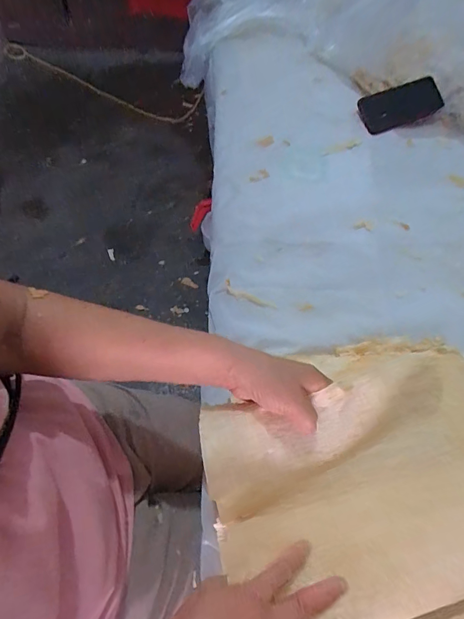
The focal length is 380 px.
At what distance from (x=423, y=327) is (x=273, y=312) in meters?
0.217

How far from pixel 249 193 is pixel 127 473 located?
467 millimetres

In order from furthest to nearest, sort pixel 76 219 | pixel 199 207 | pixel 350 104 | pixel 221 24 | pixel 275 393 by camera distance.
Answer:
1. pixel 76 219
2. pixel 199 207
3. pixel 221 24
4. pixel 350 104
5. pixel 275 393

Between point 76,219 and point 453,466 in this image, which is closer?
point 453,466

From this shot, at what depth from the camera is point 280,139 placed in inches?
28.99

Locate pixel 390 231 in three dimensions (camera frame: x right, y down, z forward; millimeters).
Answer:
(262, -129, 626)

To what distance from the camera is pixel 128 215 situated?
1311 millimetres

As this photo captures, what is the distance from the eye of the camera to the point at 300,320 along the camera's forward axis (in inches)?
21.16

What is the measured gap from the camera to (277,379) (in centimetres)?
36.0

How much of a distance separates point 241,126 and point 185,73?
0.306 m

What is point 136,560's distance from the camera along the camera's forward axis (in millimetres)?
424

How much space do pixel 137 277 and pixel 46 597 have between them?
1065 millimetres

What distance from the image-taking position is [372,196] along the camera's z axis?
2.153ft

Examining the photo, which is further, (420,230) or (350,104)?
(350,104)

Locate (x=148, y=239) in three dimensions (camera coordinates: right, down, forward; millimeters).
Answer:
(-282, -236, 1281)

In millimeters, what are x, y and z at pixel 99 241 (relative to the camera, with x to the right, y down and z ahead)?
(-443, -228, 1266)

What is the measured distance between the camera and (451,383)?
45.0cm

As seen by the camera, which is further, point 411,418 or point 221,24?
point 221,24

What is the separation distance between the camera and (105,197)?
1.263 metres

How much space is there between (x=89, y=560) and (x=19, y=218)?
1.124 m

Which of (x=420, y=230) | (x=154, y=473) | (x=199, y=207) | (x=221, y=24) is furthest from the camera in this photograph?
(x=199, y=207)

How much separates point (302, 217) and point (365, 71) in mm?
391

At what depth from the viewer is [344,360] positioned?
498 mm
